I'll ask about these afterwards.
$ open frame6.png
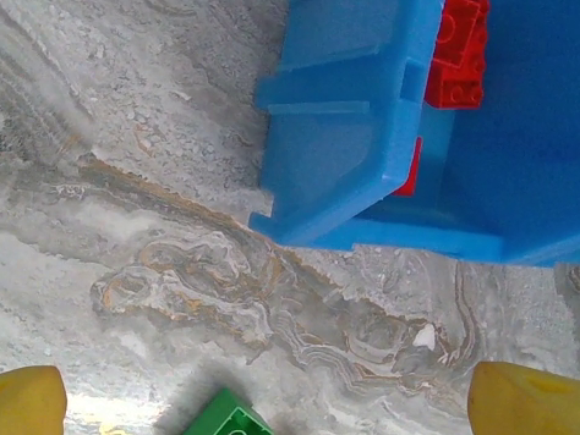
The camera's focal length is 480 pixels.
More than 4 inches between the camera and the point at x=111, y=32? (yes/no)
Yes

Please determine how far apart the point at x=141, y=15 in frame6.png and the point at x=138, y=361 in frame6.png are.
6.6 inches

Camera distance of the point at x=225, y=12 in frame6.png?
9.1 inches

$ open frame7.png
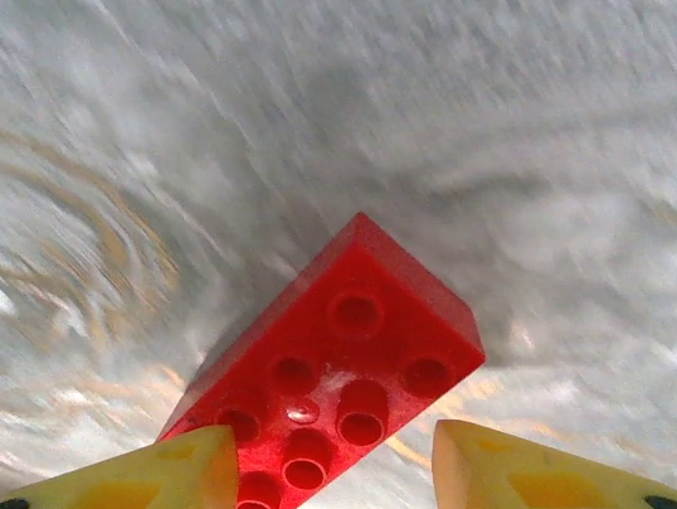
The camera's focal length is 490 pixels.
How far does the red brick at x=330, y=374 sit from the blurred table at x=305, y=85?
2.1 inches

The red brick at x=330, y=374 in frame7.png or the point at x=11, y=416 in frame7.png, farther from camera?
The point at x=11, y=416 in frame7.png

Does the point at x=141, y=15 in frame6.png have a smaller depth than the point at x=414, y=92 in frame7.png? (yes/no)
No

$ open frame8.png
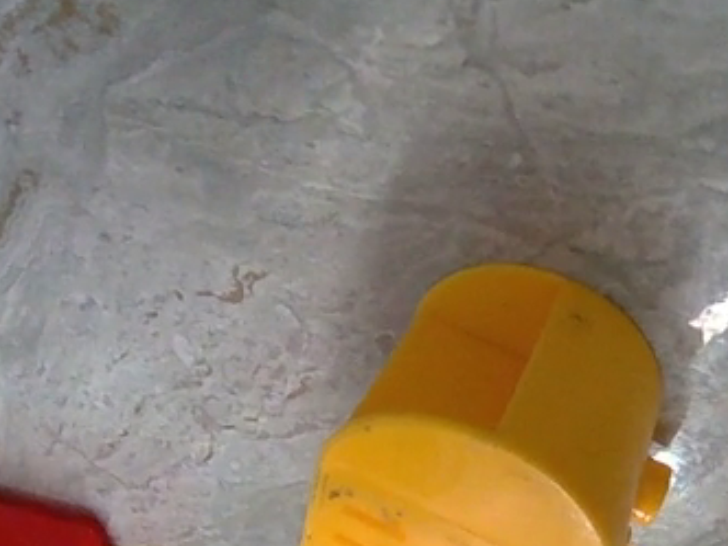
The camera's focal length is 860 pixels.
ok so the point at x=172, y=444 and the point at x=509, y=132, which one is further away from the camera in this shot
The point at x=172, y=444

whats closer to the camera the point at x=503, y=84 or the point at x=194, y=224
The point at x=503, y=84

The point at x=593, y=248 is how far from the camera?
4.2 inches

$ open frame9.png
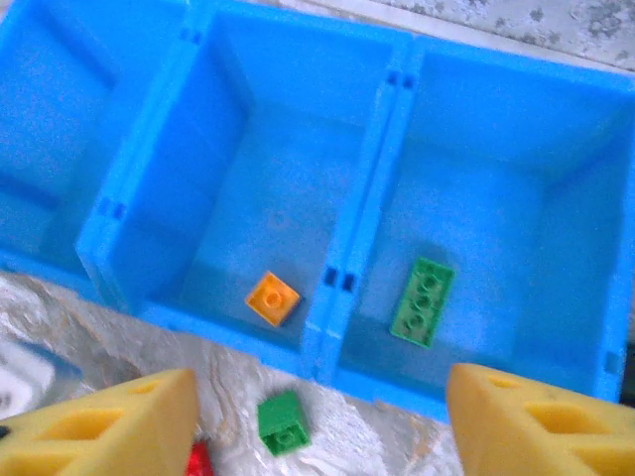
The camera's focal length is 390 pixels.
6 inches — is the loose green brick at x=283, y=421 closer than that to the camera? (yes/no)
No

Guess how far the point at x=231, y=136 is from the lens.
13.8 inches

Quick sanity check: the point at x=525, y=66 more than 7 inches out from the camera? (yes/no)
Yes

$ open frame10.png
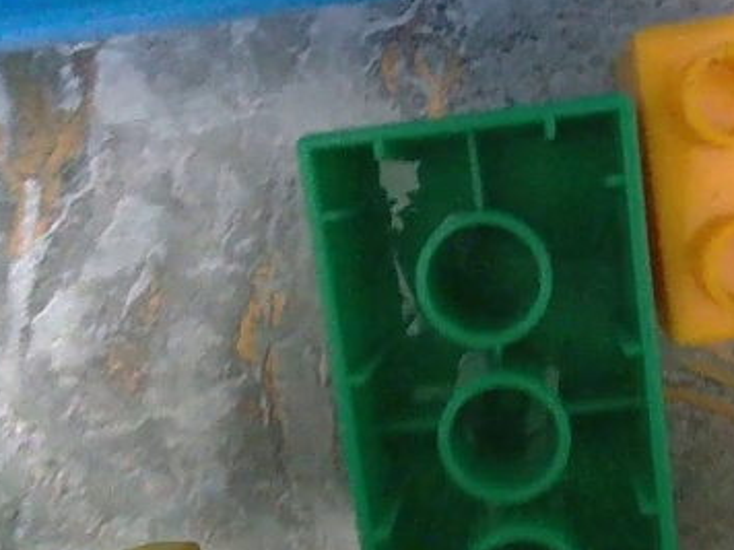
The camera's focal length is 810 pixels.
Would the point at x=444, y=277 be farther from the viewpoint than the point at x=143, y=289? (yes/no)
No

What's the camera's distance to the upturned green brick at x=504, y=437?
3.6 inches

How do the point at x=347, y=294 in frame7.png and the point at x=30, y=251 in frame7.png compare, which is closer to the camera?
The point at x=347, y=294 in frame7.png

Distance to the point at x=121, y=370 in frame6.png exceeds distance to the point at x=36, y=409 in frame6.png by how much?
6.2 inches

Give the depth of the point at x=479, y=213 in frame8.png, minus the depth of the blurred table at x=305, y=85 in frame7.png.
0.9 inches

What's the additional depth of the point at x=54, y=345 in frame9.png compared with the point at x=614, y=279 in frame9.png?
5.1 inches

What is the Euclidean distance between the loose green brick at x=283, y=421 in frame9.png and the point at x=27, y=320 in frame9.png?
10.2 inches

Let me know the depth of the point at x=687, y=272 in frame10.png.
3.0 inches

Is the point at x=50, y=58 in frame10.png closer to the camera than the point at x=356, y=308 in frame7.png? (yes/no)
No

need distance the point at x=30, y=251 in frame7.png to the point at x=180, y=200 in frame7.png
1.5 inches

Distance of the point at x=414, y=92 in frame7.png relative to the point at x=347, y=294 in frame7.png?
1.5 inches

